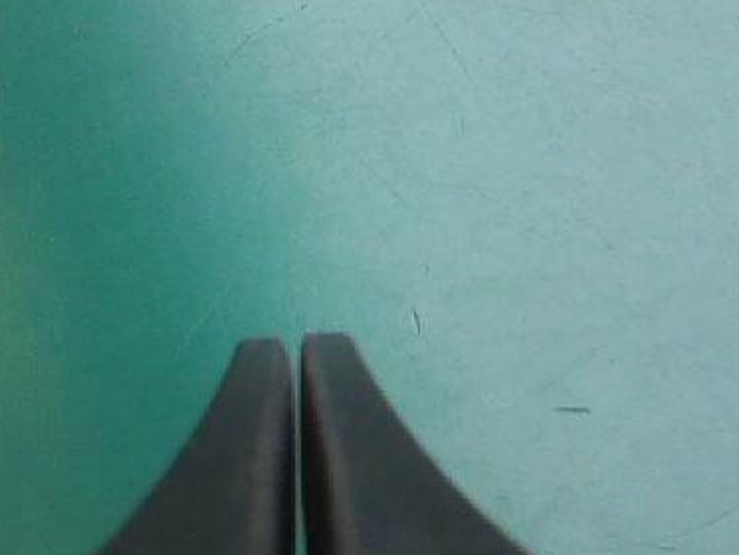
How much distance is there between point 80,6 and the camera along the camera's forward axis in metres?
0.350

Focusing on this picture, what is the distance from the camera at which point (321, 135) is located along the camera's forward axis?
1.062 ft

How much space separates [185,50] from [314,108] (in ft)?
0.177

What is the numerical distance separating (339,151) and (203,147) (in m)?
0.047

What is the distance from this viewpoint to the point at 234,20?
0.343 metres

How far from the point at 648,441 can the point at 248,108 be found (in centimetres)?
16.1

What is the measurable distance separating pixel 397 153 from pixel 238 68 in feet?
0.215

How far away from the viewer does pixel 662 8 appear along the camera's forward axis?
0.333m

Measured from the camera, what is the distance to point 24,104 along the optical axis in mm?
336

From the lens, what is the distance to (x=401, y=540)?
78mm

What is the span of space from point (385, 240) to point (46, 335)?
4.34 inches

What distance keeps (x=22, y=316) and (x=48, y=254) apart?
0.021 m

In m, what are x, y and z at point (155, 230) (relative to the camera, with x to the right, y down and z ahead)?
(-0.070, -0.015, 0.315)

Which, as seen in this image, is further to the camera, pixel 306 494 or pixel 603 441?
pixel 603 441

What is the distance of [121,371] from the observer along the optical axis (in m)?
0.300

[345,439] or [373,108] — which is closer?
[345,439]

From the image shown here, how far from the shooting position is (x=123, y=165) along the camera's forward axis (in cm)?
32.5

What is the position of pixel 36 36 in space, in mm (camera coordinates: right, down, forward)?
(-123, -88, 346)

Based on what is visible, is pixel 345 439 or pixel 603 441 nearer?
pixel 345 439

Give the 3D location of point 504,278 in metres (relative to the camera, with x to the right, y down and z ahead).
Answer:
(0.040, 0.000, 0.303)

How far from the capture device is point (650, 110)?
32.0 cm
